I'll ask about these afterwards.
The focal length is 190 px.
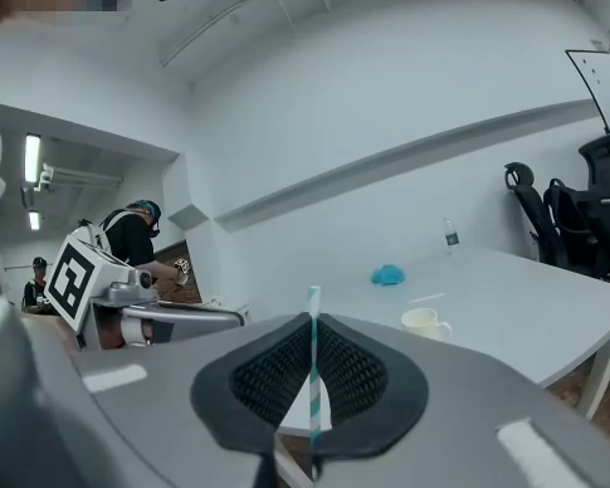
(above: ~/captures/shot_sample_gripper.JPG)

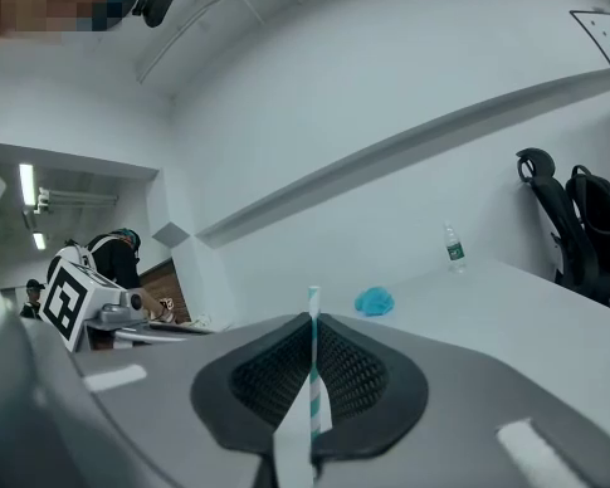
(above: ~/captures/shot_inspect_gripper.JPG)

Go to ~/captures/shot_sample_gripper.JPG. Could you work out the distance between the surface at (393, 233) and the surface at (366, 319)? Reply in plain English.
distance from the surface at (393, 233) to the surface at (366, 319) is roughly 79.4 centimetres
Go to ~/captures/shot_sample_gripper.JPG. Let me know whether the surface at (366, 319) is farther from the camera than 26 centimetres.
yes
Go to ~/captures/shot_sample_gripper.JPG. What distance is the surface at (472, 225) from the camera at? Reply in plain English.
The range from the camera to the surface at (472, 225) is 104.3 centimetres.
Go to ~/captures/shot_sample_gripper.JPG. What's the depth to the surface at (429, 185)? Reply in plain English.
Measured from the camera, the surface at (429, 185) is 111.6 centimetres away.
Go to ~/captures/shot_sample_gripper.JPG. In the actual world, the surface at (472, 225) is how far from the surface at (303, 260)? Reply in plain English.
Going straight from the surface at (472, 225) to the surface at (303, 260) covers 127.3 centimetres.
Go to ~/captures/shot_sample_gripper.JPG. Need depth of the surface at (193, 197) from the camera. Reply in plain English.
The estimated depth of the surface at (193, 197) from the camera is 144.4 centimetres.
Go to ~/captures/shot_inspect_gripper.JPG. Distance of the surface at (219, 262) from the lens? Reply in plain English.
The camera's distance to the surface at (219, 262) comes out to 159.8 centimetres.
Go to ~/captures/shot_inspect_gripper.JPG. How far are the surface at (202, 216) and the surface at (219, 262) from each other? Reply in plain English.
A straight line from the surface at (202, 216) to the surface at (219, 262) would be 41.6 centimetres long.
